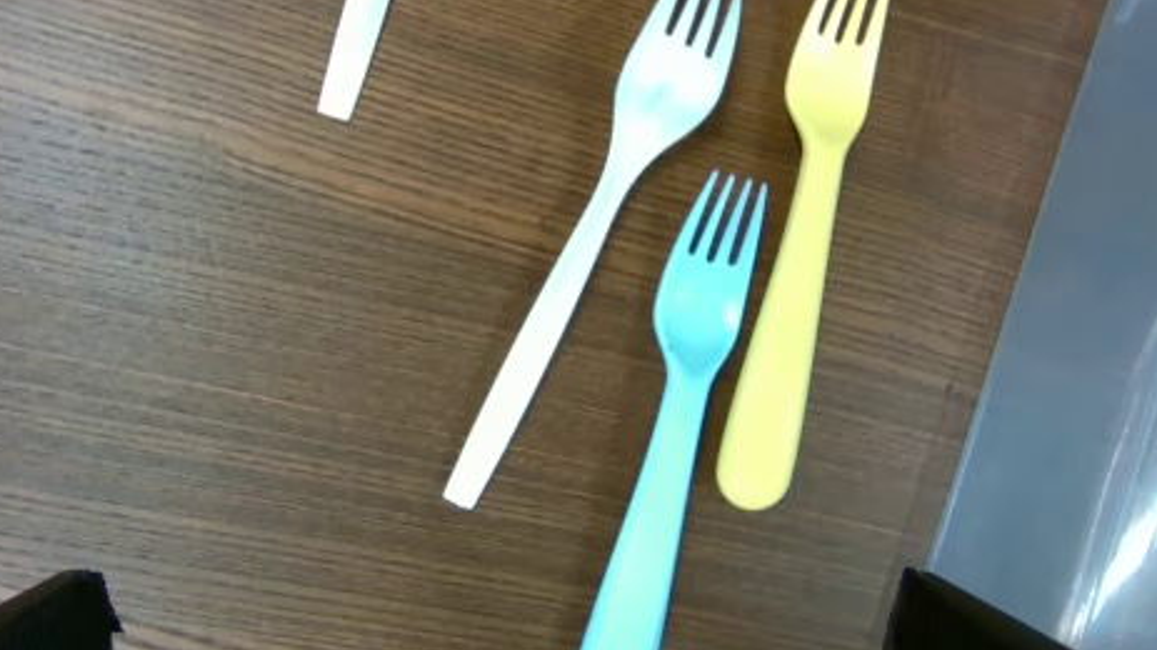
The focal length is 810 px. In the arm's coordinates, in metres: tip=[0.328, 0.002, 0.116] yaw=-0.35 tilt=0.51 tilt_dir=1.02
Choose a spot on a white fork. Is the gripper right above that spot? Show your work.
White fork: pixel (678, 68)
Going straight down, the gripper lands at: (449, 465)
Gap right in the picture: about 0.061 m
Gap up in the picture: about 0.108 m
Picture right, in the arm's axes = (cos(yaw), sin(yaw)) = (cos(-0.35), sin(-0.35)) = (0.939, -0.343)
Picture up, in the arm's axes = (-sin(yaw), cos(yaw)) = (0.343, 0.939)
Move = gap right * picture right + gap up * picture up = 0.061 * (0.939, -0.343) + 0.108 * (0.343, 0.939) = (0.094, 0.080) m
New position = tip + move = (0.328, 0.002) + (0.094, 0.080) = (0.422, 0.082) m
Distance to move = sqrt(0.094^2 + 0.080^2) = 0.123 m
Lined up (within 0.02 m)? 0.123 >= 0.02, so no
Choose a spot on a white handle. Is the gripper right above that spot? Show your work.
White handle: pixel (543, 326)
Going straight down, the gripper lands at: (449, 465)
Gap right in the picture: about 0.025 m
Gap up in the picture: about 0.038 m
Picture right, in the arm's axes = (cos(yaw), sin(yaw)) = (cos(-0.35), sin(-0.35)) = (0.939, -0.343)
Picture up, in the arm's axes = (-sin(yaw), cos(yaw)) = (0.343, 0.939)
Move = gap right * picture right + gap up * picture up = 0.025 * (0.939, -0.343) + 0.038 * (0.343, 0.939) = (0.037, 0.027) m
New position = tip + move = (0.328, 0.002) + (0.037, 0.027) = (0.365, 0.029) m
Distance to move = sqrt(0.037^2 + 0.027^2) = 0.046 m
Lined up (within 0.02 m)? 0.046 >= 0.02, so no
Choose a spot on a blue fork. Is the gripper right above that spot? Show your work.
Blue fork: pixel (705, 286)
Going straight down, the gripper lands at: (449, 465)
Gap right in the picture: about 0.071 m
Gap up in the picture: about 0.049 m
Picture right, in the arm's axes = (cos(yaw), sin(yaw)) = (cos(-0.35), sin(-0.35)) = (0.939, -0.343)
Picture up, in the arm's axes = (-sin(yaw), cos(yaw)) = (0.343, 0.939)
Move = gap right * picture right + gap up * picture up = 0.071 * (0.939, -0.343) + 0.049 * (0.343, 0.939) = (0.083, 0.022) m
New position = tip + move = (0.328, 0.002) + (0.083, 0.022) = (0.411, 0.024) m
Distance to move = sqrt(0.083^2 + 0.022^2) = 0.086 m
Lined up (within 0.02 m)? 0.086 >= 0.02, so no
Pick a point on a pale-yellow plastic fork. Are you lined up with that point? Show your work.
Pale-yellow plastic fork: pixel (838, 46)
Going straight down, the gripper lands at: (449, 465)
Gap right in the picture: about 0.111 m
Gap up in the picture: about 0.119 m
Picture right, in the arm's axes = (cos(yaw), sin(yaw)) = (cos(-0.35), sin(-0.35)) = (0.939, -0.343)
Picture up, in the arm's axes = (-sin(yaw), cos(yaw)) = (0.343, 0.939)
Move = gap right * picture right + gap up * picture up = 0.111 * (0.939, -0.343) + 0.119 * (0.343, 0.939) = (0.145, 0.074) m
New position = tip + move = (0.328, 0.002) + (0.145, 0.074) = (0.473, 0.076) m
Distance to move = sqrt(0.145^2 + 0.074^2) = 0.163 m
Lined up (within 0.02 m)? 0.163 >= 0.02, so no
